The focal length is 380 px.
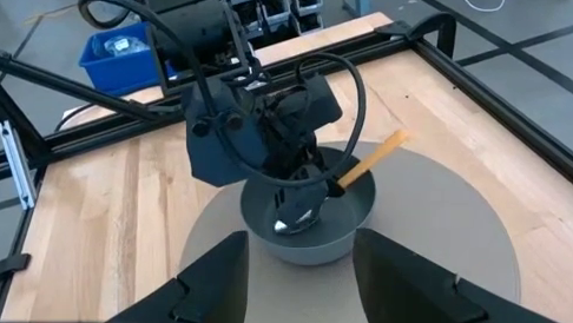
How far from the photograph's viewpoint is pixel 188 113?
30.1cm

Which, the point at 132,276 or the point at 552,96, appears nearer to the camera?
the point at 132,276

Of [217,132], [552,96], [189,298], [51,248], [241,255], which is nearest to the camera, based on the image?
[189,298]

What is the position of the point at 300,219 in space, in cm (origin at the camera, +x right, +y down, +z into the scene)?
(1.3, 6.0, 38.7)

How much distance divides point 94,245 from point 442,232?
1.528ft

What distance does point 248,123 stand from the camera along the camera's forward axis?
11.70 inches

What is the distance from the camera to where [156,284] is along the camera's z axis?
1.510 feet

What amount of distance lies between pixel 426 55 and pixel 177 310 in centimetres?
73.9

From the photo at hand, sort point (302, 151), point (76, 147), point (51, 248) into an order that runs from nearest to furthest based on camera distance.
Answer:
point (302, 151) < point (51, 248) < point (76, 147)

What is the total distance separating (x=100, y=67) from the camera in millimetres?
2142

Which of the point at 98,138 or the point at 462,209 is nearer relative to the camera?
the point at 462,209

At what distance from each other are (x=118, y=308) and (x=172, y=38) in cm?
34.1

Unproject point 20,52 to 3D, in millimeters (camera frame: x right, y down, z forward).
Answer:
(-2607, -1069, 3599)

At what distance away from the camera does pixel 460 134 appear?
22.04 inches

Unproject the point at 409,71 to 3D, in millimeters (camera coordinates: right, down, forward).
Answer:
(219, -161, 701)

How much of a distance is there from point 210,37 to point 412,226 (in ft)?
1.026

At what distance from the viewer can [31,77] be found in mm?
599

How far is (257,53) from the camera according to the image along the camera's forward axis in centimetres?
84.5

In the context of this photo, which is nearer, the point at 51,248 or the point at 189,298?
the point at 189,298

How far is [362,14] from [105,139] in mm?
2243

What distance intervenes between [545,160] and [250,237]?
15.24 inches

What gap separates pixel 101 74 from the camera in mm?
2163

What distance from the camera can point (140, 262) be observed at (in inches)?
19.28
